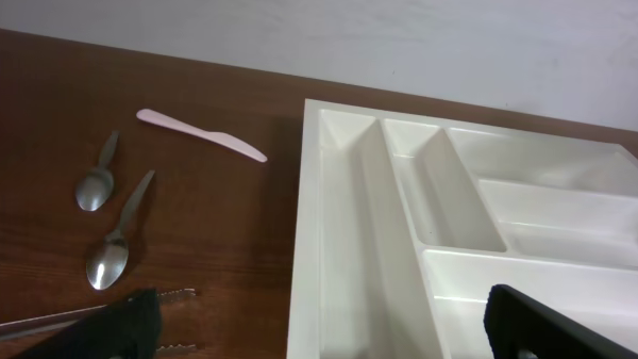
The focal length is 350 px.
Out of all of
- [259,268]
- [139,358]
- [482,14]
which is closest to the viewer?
[139,358]

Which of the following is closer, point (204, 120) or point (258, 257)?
point (258, 257)

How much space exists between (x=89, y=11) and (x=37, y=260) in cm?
44.6

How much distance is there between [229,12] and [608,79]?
0.660 metres

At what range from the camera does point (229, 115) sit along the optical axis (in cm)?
46.0

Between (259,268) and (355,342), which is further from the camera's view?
(259,268)

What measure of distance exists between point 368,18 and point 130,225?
1.481ft

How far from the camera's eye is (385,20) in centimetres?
54.5

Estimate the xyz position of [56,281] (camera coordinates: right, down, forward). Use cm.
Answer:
(-19.0, 7.4, 25.1)

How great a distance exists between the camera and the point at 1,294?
23.8 centimetres

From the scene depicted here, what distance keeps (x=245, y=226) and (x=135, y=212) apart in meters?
0.098

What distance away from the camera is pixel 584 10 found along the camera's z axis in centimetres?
53.2

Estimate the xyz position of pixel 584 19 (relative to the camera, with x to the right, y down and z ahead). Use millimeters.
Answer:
(425, -255, 540)

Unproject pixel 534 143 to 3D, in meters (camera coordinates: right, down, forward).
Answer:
(0.278, -0.047, 0.438)

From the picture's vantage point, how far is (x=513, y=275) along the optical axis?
27.1 cm

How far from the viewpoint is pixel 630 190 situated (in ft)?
1.378

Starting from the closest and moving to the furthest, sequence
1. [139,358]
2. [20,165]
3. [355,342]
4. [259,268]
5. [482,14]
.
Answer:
[139,358]
[355,342]
[259,268]
[20,165]
[482,14]

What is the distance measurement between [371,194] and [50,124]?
36.6cm

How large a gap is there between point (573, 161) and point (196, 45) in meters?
0.589

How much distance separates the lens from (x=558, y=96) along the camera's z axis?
0.614 m

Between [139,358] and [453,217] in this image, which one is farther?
[453,217]

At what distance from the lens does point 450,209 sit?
36.5 cm

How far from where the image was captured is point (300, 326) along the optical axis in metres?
0.195
